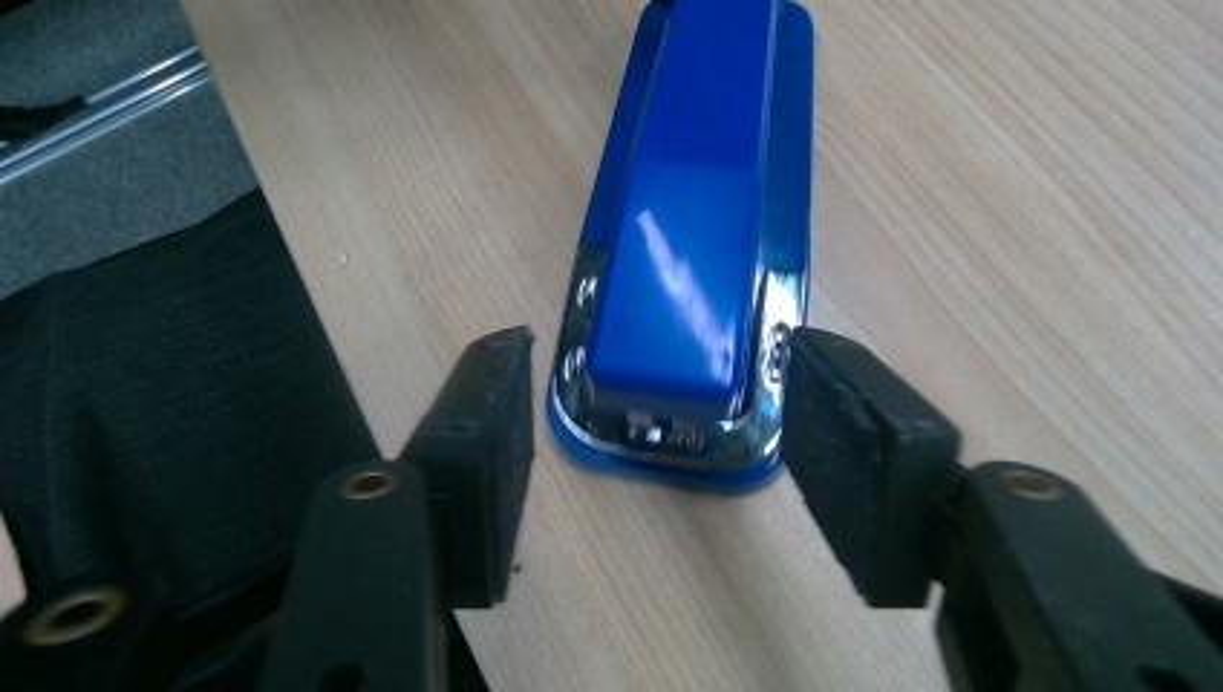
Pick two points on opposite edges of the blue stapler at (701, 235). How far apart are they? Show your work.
Real span ≈ 5.2 cm
Edges: (587, 216), (806, 254)
Apparent span = √((806 - 587)² + (254 - 216)²) = 222 px
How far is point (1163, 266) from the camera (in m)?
0.152
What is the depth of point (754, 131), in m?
0.138
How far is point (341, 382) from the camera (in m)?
0.205
